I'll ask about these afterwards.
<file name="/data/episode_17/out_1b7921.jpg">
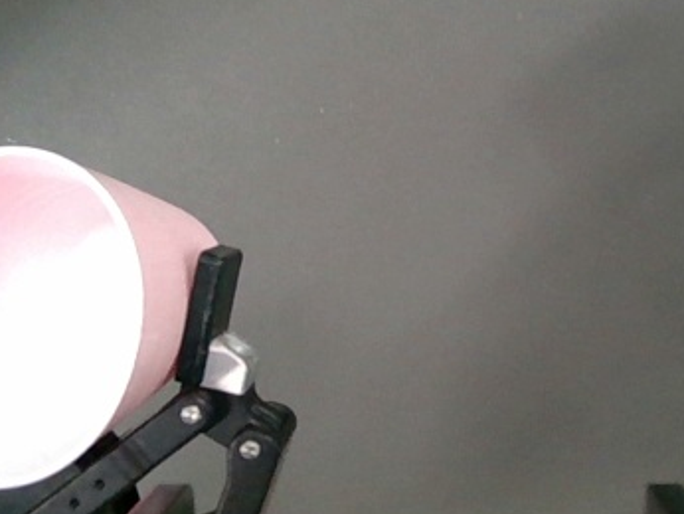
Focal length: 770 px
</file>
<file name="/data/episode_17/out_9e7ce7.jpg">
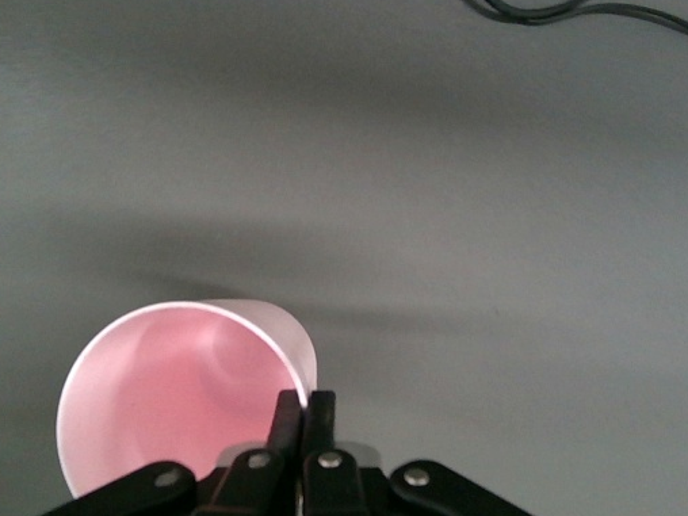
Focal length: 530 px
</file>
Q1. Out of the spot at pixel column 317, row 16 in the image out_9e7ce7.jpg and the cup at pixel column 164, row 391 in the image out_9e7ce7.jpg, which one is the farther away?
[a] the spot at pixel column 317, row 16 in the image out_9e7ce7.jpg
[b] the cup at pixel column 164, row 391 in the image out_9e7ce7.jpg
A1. [a] the spot at pixel column 317, row 16 in the image out_9e7ce7.jpg

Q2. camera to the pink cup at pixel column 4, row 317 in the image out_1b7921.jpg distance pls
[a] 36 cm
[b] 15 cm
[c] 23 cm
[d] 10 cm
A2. [c] 23 cm

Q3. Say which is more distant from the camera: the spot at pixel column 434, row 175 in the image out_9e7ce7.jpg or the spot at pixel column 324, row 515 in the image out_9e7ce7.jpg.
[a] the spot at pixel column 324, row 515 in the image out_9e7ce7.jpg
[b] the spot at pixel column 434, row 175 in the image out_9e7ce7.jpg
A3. [b] the spot at pixel column 434, row 175 in the image out_9e7ce7.jpg

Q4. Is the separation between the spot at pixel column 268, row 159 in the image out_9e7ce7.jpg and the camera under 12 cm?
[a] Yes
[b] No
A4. [b] No

